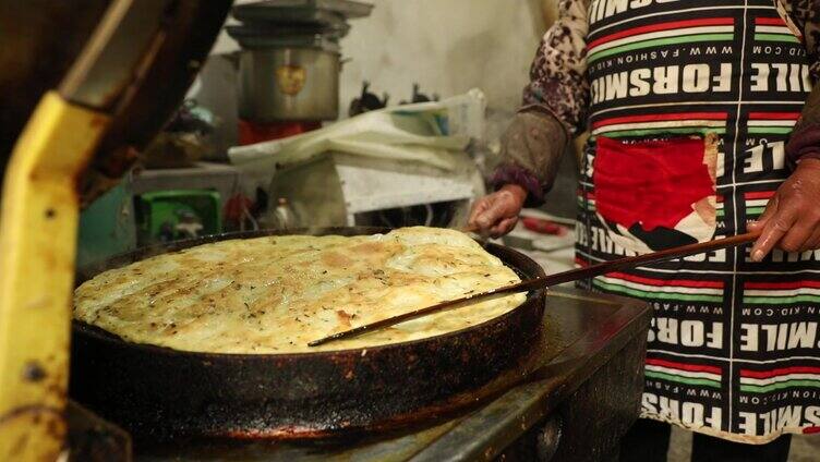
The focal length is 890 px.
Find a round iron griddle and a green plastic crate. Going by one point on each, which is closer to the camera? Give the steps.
Round iron griddle: pixel (296, 378), depth: about 99.7 cm
Green plastic crate: pixel (178, 215), depth: about 210.9 cm
Depths: 99.7 < 210.9
Answer: round iron griddle
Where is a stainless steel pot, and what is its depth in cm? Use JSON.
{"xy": [289, 84], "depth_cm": 243.9}
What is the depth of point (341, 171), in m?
2.225
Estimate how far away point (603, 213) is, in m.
1.590
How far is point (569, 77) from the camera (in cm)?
167.9
